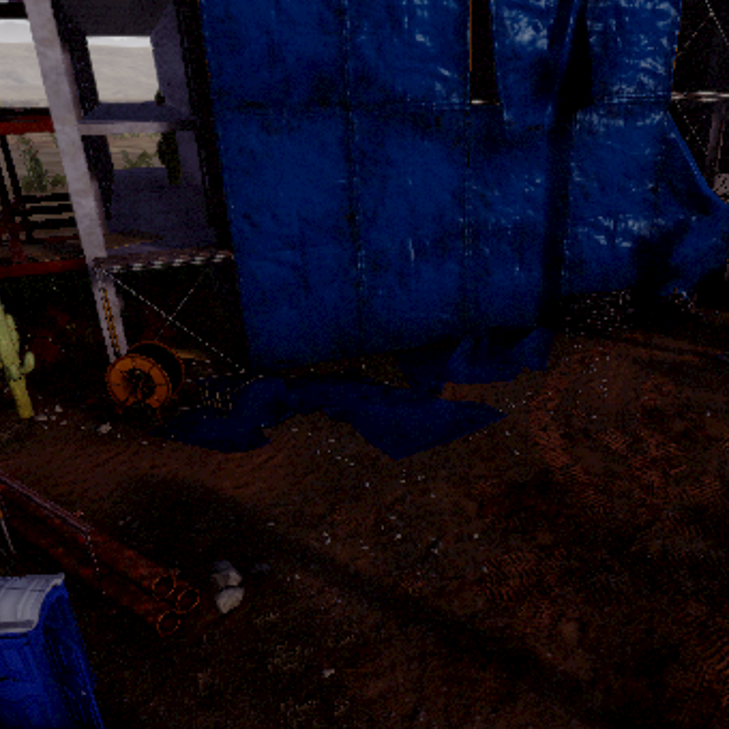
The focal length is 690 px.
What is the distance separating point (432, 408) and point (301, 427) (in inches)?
150

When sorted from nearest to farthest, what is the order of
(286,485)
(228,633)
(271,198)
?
(228,633)
(286,485)
(271,198)

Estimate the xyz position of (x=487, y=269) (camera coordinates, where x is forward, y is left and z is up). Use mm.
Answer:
(24762, -4536, 3388)

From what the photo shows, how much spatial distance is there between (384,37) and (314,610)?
16685 millimetres

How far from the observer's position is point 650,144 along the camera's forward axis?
25.0 metres

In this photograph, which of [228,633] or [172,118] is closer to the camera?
[228,633]

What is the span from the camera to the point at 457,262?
24.3 meters

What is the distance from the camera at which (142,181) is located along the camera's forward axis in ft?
137

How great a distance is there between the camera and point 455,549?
13961 mm

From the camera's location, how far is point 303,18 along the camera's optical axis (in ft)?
66.9

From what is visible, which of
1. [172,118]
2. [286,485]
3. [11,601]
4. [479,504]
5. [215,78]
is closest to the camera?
[11,601]

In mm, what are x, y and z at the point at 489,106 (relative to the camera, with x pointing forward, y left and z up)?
(22762, -4195, 8393)

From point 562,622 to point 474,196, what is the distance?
51.7 feet

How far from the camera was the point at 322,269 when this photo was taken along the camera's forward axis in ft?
75.5

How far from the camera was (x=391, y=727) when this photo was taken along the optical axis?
33.0 ft

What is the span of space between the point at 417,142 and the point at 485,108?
2.60 metres

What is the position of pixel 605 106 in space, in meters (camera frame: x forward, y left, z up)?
(23.94, -8.52, 8.98)

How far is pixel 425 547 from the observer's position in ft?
46.4

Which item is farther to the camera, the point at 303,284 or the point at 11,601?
the point at 303,284

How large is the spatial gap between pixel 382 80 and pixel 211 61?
197 inches

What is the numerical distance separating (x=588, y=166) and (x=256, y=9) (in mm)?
12200

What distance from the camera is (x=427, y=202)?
916 inches
